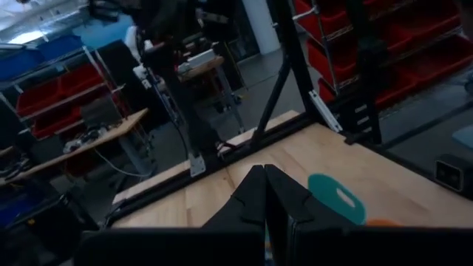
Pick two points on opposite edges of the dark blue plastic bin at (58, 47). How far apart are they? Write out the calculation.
Physical size ≈ 48.5 cm
Edge pixels: (42, 53), (80, 39)
Apparent size = √((80 - 42)² + (53 - 39)²) = 40 px
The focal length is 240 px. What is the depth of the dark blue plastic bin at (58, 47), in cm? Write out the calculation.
Distance = focal length × physical size / apparent size = 240 × 48.5 / 40 = 291.0 cm
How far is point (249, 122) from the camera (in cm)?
315.0
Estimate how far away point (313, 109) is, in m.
0.773
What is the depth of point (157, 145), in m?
3.766
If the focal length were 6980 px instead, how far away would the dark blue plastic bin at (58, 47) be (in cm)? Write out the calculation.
Distance = focal length × physical size / apparent size = 6980 × 48.5 / 40 = 8463.2 cm
